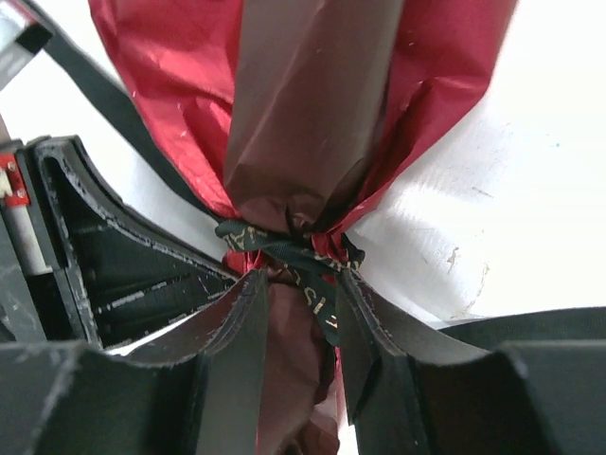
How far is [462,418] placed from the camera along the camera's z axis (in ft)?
0.143

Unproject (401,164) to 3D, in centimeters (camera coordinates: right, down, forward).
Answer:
(4.4, -2.7, 16.0)

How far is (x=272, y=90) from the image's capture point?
11.4cm

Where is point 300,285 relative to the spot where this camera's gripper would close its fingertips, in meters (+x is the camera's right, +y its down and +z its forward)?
(0.002, 0.010, 0.032)

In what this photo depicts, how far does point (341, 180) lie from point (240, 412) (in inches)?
3.44

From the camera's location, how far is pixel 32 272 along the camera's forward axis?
14.5cm

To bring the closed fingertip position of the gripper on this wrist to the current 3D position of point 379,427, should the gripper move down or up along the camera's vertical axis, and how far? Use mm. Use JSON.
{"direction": "down", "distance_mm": 24}

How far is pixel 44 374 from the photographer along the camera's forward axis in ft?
0.111

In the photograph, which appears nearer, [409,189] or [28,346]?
[28,346]

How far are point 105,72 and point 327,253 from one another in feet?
0.691

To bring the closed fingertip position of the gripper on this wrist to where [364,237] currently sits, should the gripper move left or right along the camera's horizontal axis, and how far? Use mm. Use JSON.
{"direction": "right", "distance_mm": 36}

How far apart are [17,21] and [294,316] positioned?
16.1cm

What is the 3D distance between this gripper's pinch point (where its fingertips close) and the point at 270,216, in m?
0.030

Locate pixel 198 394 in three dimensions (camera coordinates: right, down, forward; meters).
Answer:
(-0.016, 0.027, 0.060)

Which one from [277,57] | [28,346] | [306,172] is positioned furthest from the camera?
[306,172]

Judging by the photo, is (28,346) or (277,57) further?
(277,57)

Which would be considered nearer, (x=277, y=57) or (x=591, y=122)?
(x=277, y=57)

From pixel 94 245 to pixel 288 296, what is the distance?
9.1cm

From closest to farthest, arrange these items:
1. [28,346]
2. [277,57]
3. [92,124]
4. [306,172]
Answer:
[28,346]
[277,57]
[306,172]
[92,124]

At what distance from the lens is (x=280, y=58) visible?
4.29 inches

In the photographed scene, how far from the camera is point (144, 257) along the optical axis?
0.182 metres

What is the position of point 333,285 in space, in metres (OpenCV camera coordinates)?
(0.016, 0.027, 0.172)

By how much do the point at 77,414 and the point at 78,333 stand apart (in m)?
0.156

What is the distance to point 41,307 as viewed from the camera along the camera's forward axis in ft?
0.488

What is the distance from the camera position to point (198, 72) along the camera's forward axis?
0.178m

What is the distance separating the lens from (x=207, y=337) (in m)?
0.081

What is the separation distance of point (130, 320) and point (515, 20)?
23.6 cm
